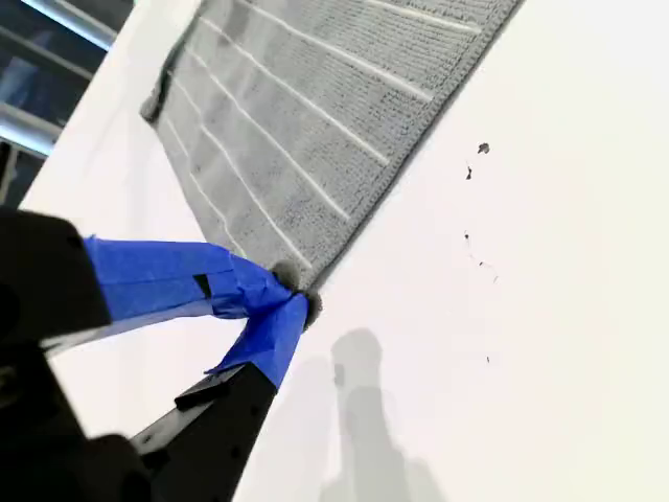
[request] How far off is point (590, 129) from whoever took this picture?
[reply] 122 mm
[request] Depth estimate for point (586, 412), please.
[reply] 103 mm
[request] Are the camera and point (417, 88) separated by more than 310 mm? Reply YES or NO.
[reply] NO
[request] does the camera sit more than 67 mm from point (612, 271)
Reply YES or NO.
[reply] YES
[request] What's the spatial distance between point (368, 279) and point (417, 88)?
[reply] 71 mm
